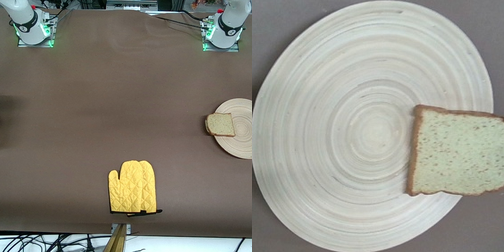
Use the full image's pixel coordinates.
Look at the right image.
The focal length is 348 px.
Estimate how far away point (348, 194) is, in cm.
43.2
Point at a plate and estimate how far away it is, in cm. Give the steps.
Pixel: (346, 124)
Endpoints: (321, 246), (411, 3)
Size in pixels = sqrt((411 - 321)^2 + (246 - 3)^2) = 259 px
Physical size: about 29.7 cm
Depth = focal length * physical size / size in pixels = 348 * 29.7 / 259 = 39.9 cm
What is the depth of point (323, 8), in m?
0.365
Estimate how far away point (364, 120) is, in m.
0.414
